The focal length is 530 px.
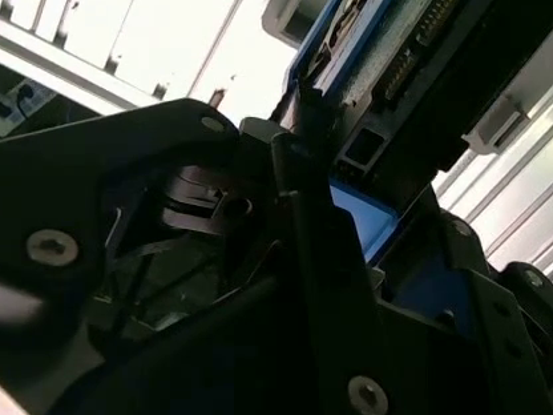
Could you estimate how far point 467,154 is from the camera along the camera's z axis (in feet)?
1.37

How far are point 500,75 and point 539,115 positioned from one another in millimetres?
331

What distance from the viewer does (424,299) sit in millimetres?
111

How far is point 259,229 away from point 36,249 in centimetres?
5.2

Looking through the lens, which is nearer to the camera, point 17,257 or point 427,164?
point 17,257

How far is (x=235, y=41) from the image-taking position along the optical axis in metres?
0.38

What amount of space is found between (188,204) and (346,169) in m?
0.04

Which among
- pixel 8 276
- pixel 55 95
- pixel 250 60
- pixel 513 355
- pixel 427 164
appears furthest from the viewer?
pixel 55 95

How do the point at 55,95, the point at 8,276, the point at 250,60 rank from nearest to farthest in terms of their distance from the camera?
the point at 8,276, the point at 250,60, the point at 55,95

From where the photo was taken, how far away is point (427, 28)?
0.354 feet

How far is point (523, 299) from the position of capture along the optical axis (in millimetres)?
113

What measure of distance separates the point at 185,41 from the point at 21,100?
109.7cm

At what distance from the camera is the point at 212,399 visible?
2.57 inches

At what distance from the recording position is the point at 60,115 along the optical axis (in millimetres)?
1340

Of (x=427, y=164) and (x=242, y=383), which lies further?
(x=427, y=164)

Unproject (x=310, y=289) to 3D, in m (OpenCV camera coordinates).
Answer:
(0.005, 0.012, 0.077)

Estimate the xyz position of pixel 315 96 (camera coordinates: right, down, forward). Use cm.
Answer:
(1.1, -3.2, 14.8)

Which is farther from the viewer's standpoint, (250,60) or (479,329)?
(250,60)

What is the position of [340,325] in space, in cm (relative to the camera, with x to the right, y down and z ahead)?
(0.9, 1.6, 7.4)

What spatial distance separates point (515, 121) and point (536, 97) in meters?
0.03

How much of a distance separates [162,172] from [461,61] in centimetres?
6.5

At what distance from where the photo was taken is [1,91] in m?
1.33

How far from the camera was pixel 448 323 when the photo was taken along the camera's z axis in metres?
0.10
